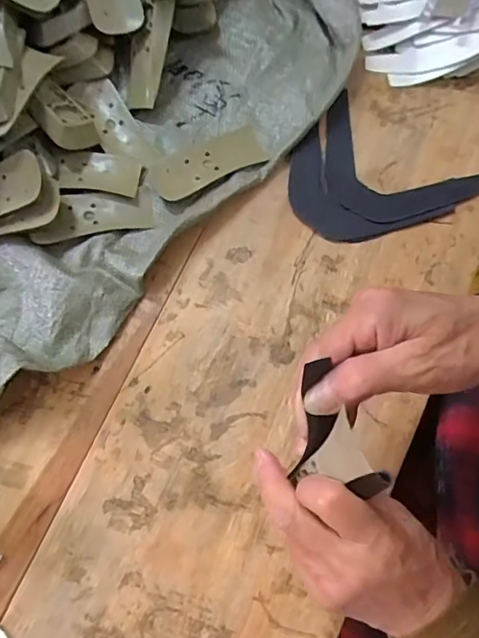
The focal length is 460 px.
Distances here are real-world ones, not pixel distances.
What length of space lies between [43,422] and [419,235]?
14.28 inches

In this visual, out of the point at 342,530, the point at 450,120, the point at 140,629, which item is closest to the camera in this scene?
the point at 342,530

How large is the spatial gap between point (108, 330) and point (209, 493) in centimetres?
16.1

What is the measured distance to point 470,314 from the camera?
0.22 meters

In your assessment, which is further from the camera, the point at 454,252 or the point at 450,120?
the point at 450,120

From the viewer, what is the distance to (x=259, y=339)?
15.51 inches

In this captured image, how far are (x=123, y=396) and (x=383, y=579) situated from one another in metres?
0.25

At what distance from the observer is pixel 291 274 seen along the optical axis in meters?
0.41

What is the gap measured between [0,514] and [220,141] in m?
0.37

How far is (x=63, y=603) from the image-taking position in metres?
0.34

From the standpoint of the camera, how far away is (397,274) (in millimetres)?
408

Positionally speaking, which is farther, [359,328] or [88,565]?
[88,565]

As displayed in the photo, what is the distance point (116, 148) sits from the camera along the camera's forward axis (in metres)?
0.45

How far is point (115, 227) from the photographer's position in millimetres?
428

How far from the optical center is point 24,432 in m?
0.38

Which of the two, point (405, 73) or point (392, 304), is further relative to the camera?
point (405, 73)

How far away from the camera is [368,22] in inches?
18.90

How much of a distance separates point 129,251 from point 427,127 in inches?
11.89

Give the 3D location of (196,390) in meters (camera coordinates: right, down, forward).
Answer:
(-0.035, 0.061, 0.384)

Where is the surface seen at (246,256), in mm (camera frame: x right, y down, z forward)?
(7, -53, 420)

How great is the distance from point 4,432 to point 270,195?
0.31m

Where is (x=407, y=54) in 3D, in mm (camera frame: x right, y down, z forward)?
(164, -252, 472)

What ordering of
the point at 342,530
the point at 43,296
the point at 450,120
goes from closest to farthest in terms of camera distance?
the point at 342,530 → the point at 43,296 → the point at 450,120
